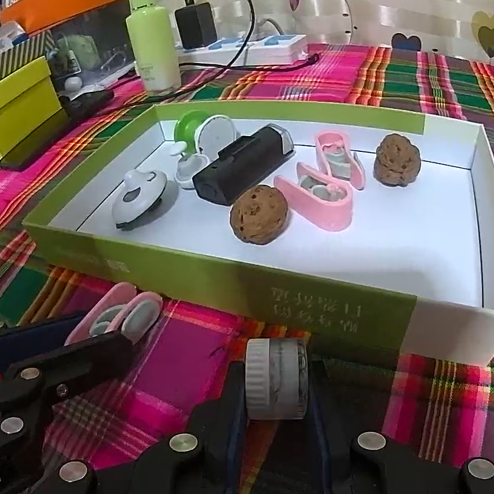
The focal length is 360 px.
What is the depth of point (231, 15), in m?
0.494
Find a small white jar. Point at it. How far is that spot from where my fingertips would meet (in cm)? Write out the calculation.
Where the fingertips would meet: at (274, 381), depth ≈ 12.9 cm
Small white jar: at (274, 378), depth ≈ 10.4 cm
Ahead = object depth - fingertip depth = 10.4 - 12.9 = -2.5 cm
Right of the fingertips ≈ 0.0 cm
Down from the fingertips ≈ -0.8 cm
Straight-line distance = √(ahead² + right² + down²) = √((-2.5)² + 0.0² + (-0.8)²) = 2.6 cm
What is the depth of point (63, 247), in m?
0.163
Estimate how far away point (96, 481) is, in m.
0.065
